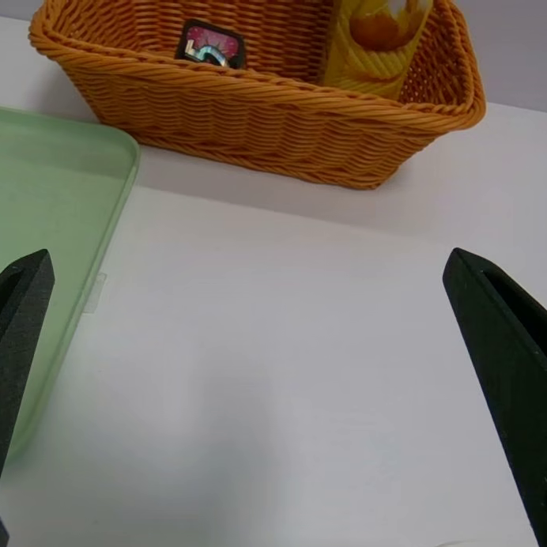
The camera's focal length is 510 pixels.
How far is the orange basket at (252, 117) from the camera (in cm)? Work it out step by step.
Physical size ~ 26.3 cm
Edges: (81, 94), (483, 94)
Size in pixels = 483 - 81 = 402 px
Depth = focal length * physical size / size in pixels = 510 * 26.3 / 402 = 33.4 cm
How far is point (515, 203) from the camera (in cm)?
39.7
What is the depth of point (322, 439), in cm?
26.2
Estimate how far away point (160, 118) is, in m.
0.36
